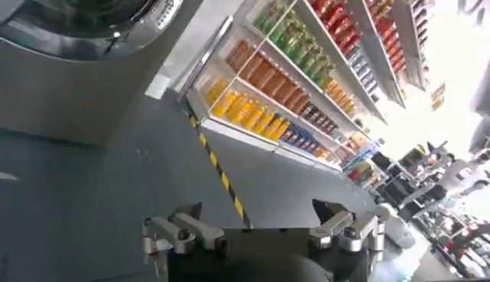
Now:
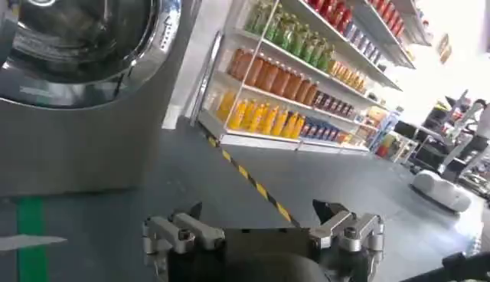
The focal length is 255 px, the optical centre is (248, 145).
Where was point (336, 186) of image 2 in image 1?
[301, 197]
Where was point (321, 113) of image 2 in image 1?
[306, 124]
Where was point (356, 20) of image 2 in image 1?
[362, 47]
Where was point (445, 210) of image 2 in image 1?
[391, 244]
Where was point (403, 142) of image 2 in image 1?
[376, 172]
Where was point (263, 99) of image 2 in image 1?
[254, 95]
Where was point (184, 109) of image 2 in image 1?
[175, 82]
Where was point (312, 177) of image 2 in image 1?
[279, 181]
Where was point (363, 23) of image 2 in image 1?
[368, 51]
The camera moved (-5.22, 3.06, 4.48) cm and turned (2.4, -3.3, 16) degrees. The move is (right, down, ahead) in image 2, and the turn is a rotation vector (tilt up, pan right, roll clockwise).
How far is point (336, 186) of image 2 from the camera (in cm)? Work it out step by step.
Match in image 1: (301, 197)
Lens distortion: small
With the camera's turn undone = (301, 197) rotated by (-2.4, 3.3, -16) degrees = (331, 190)
Shift in x = 331 - 336 = -5 px, too small to triangulate
Depth ~ 201.3 cm
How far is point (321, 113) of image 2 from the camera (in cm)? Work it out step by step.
Match in image 1: (306, 124)
Lens distortion: small
With the camera's turn undone = (306, 124) rotated by (-2.4, 3.3, -16) degrees = (315, 117)
Shift in x = 315 - 321 = -6 px, too small to triangulate
Depth ~ 245.1 cm
